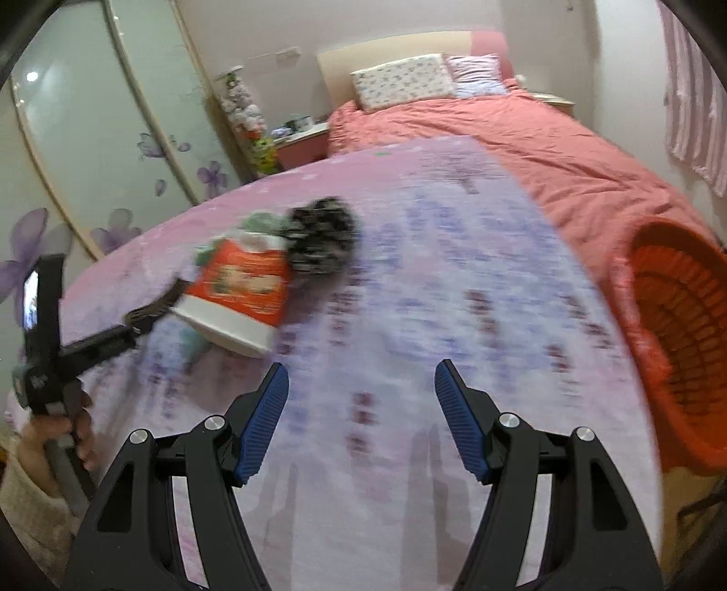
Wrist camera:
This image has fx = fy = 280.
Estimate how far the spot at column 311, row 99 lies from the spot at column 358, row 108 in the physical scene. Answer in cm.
Roughly 41.5 cm
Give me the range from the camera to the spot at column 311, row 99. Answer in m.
Roughly 1.690 m
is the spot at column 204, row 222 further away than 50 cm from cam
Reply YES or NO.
NO
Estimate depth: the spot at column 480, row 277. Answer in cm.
Roughly 17.7 cm
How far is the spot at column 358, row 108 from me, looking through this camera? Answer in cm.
Roughly 159.1 cm
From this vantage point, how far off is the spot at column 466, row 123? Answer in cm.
Roughly 111.6 cm
